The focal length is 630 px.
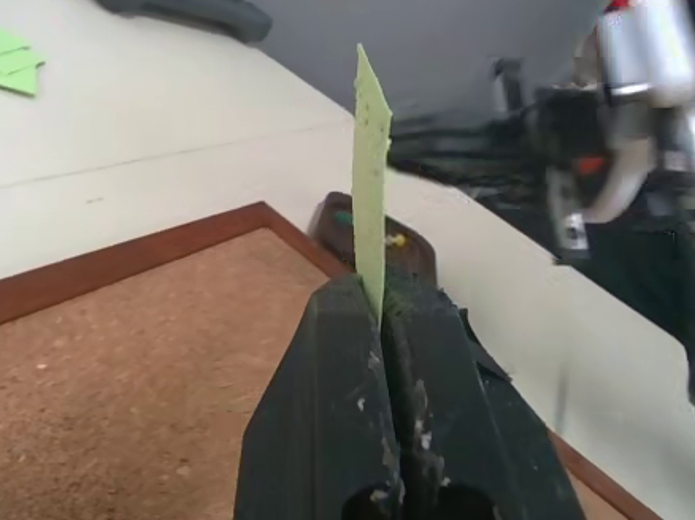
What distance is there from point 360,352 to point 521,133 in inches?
9.53

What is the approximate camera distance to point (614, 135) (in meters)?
0.268

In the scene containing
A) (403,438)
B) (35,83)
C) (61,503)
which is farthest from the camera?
(35,83)

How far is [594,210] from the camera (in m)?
0.292

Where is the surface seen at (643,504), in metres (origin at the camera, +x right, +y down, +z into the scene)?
(0.157, 0.131, 0.342)

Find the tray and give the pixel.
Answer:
(343, 216)

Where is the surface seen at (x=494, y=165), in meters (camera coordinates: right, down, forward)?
(0.069, -0.045, 0.299)

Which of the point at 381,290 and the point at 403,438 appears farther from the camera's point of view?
the point at 381,290

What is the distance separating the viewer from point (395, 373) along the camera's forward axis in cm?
7.1

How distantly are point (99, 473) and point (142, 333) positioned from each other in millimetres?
68

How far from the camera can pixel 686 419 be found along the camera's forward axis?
48.9 cm

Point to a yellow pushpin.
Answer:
(399, 238)

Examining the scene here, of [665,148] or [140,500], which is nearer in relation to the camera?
[140,500]

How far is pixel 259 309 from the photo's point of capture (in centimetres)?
29.9

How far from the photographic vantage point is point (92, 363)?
0.221 metres

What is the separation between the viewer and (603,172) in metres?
0.283

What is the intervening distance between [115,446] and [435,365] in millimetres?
162

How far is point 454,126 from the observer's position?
29.4cm

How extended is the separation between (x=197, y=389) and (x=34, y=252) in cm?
10.0
